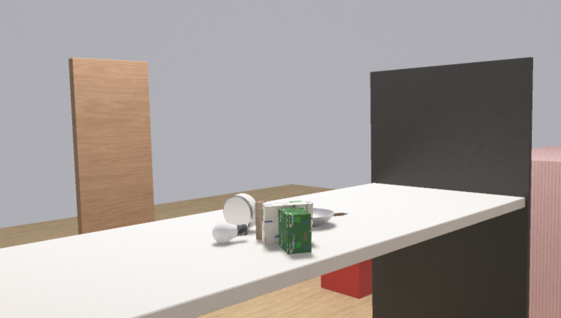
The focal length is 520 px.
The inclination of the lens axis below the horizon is 5°.
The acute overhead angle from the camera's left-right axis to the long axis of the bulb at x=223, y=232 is 24°.
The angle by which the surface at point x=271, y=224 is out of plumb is 12°.
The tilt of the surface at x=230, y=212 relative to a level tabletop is 90°.
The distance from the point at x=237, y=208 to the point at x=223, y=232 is 13.2 centimeters.
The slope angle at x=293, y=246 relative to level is 90°.
